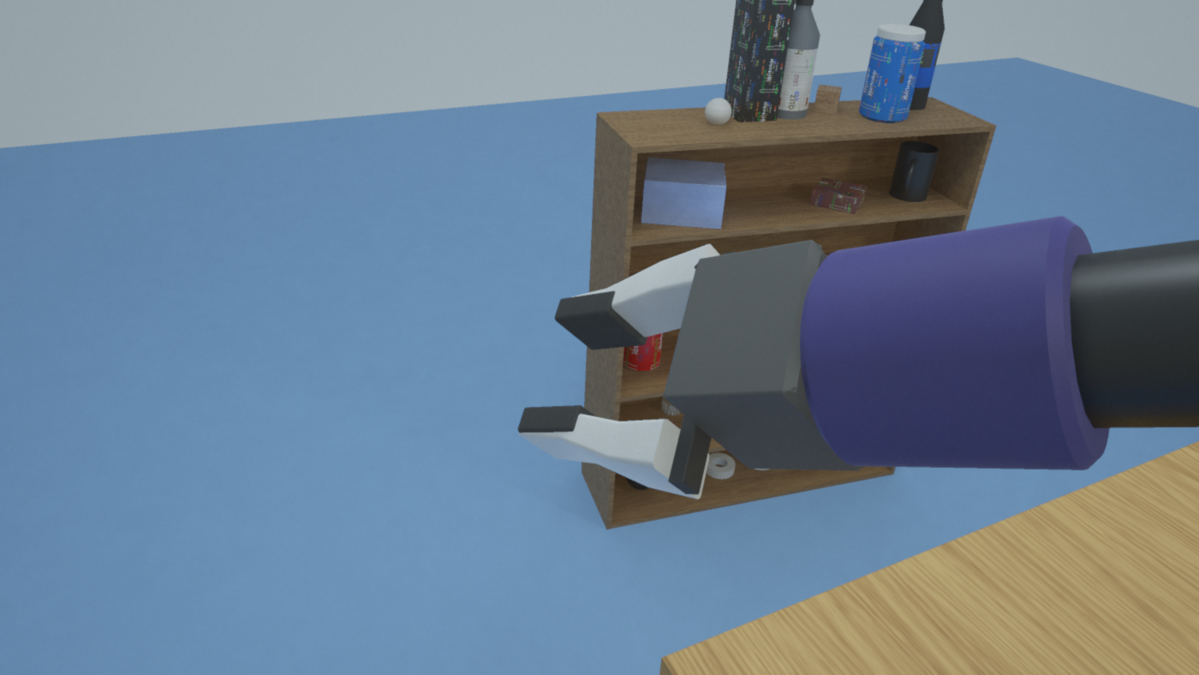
camera range to point <1159, 234>	310 cm
depth of point <634, 628>	146 cm
point <1077, 551> range from camera	61 cm
point <861, 248> camera range	24 cm
estimated depth of point <325, 302>	239 cm
depth of point <580, 539>	164 cm
distance from camera to point <111, 467>	175 cm
